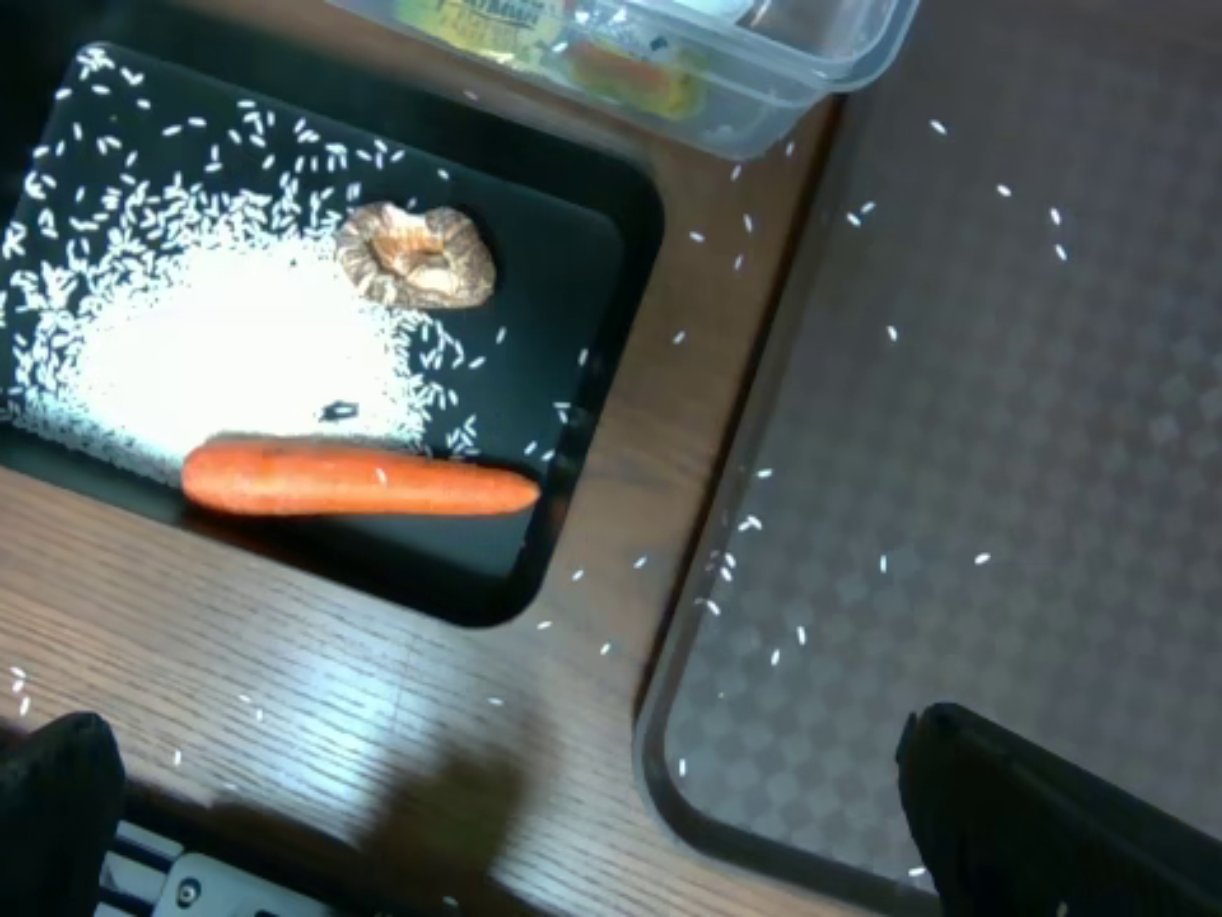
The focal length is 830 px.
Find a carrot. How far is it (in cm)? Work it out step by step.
Pixel: (255, 480)
Endpoints: (182, 478), (528, 478)
Span in the image = 528 - 182 = 346 px
Actual span: about 13.5 cm
Distance from the camera = focal length * actual span / span in the image = 830 * 13.5 / 346 = 32.4 cm
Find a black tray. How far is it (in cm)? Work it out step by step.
Pixel: (561, 202)
Endpoints: (178, 527), (340, 65)
Span in the image = sqrt((340 - 178)^2 + (527 - 65)^2) = 490 px
Actual span: about 20.4 cm
Distance from the camera = focal length * actual span / span in the image = 830 * 20.4 / 490 = 34.6 cm
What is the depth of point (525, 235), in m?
0.348
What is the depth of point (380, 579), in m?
0.344
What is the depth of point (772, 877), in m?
0.336
